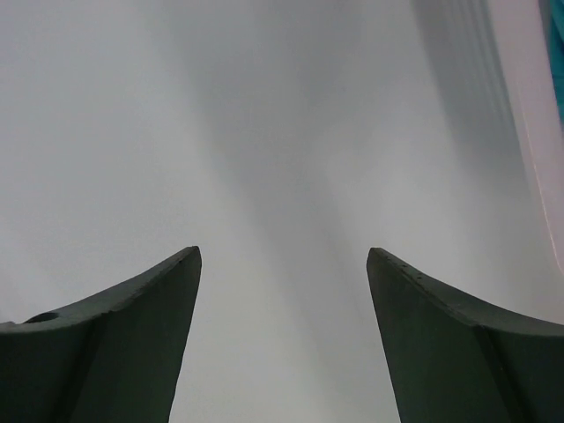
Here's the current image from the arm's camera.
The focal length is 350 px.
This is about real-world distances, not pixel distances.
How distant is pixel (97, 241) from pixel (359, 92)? The actual distance between pixel (359, 92) and pixel (97, 241) is close to 12.5in.
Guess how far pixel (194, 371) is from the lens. The range from the camera to pixel (194, 371) is 16.0in.
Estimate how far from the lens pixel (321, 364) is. The distance between the camera and pixel (321, 364) comes out to 13.5in.
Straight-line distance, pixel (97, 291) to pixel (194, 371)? The distance separating pixel (97, 291) and pixel (194, 371) is roughly 5.9in.
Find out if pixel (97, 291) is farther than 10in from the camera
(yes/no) yes
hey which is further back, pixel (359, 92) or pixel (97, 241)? Of pixel (359, 92) and pixel (97, 241), the more remote from the camera is pixel (97, 241).
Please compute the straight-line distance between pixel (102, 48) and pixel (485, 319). Straight-line distance, pixel (102, 48) to pixel (485, 319): 13.6in.
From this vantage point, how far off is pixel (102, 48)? The camera is separated from pixel (102, 48) by 11.7in.
